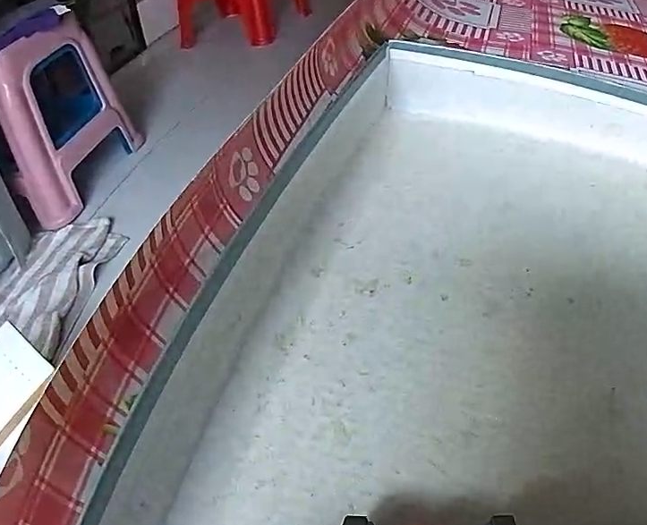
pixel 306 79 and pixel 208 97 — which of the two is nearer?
pixel 306 79

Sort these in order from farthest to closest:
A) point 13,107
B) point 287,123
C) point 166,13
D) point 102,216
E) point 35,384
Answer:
point 166,13, point 102,216, point 13,107, point 35,384, point 287,123

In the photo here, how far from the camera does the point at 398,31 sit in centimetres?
32.8

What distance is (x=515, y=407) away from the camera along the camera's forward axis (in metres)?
0.142

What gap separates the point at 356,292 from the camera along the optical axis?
17.9 centimetres

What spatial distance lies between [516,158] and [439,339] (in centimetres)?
10.9

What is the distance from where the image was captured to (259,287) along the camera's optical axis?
16.2cm

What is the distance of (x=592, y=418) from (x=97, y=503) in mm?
130

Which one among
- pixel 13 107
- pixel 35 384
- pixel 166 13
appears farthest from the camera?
pixel 166 13

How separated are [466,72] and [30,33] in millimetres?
1161

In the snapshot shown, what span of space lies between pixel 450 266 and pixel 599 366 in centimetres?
6.0

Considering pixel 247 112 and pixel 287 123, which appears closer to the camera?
pixel 287 123

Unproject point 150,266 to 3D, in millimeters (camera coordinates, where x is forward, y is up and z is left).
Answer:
(149, 0, 48)

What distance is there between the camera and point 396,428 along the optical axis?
14.2 cm

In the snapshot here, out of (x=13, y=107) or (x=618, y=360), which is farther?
(x=13, y=107)

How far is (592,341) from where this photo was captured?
15.6cm

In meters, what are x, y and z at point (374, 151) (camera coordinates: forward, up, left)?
(0.237, 0.048, -0.021)

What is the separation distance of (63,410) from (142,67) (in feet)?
6.551

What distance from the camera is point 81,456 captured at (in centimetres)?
12.2

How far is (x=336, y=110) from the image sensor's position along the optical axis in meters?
0.210

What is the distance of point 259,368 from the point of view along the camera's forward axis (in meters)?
0.160

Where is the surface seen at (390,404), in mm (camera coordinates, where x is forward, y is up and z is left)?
(147, -39, -18)

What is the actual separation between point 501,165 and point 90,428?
18.6cm
